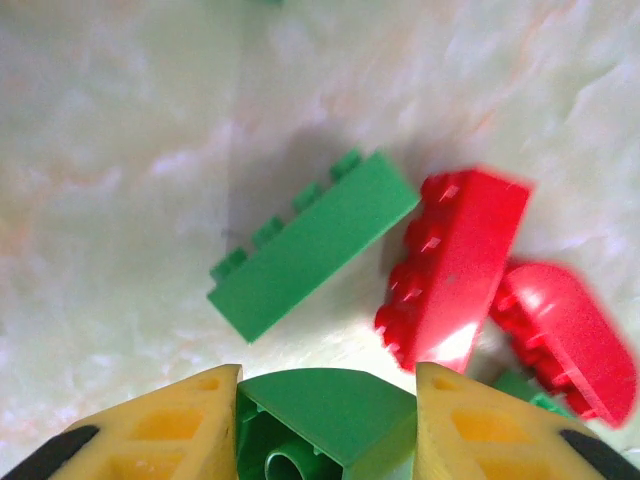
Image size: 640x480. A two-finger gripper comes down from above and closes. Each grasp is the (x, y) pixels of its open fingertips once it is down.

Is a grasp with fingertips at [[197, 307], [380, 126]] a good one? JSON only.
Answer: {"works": true}

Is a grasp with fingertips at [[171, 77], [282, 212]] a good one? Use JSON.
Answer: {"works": false, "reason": "finger_hits_object"}

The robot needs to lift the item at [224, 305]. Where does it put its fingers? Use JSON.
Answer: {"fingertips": [[260, 182], [349, 285]]}

